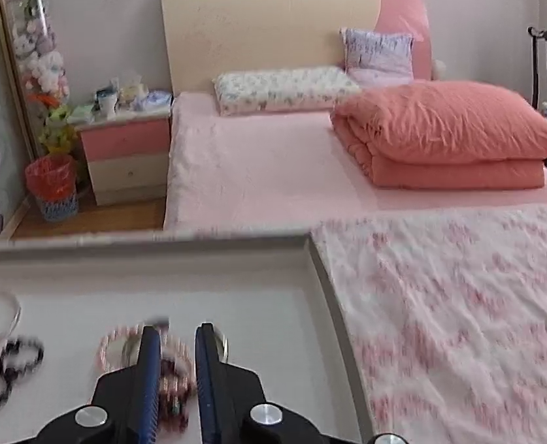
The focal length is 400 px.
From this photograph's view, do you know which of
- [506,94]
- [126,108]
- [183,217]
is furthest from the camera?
[126,108]

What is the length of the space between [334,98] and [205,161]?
74.9 centimetres

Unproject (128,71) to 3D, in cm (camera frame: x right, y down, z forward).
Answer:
(-74.4, -82.2, 196.0)

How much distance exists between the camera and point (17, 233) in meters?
1.718

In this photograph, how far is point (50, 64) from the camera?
168.0cm

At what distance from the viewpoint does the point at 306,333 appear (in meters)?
0.265

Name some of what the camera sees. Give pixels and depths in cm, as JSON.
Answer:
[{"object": "pink floral cloth", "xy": [506, 335], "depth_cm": 25.8}]

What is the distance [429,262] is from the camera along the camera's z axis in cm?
33.6

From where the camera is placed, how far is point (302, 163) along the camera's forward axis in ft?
4.183

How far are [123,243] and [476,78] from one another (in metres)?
2.710

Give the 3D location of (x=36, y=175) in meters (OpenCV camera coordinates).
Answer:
(-1.108, -0.235, 1.669)

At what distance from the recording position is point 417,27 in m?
2.029

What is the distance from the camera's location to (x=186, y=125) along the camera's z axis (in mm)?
1612

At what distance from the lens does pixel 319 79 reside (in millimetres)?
1849

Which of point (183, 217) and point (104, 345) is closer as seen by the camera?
point (104, 345)

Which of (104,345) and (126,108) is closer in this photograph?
(104,345)

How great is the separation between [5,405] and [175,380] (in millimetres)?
114

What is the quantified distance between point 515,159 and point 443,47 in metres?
1.456
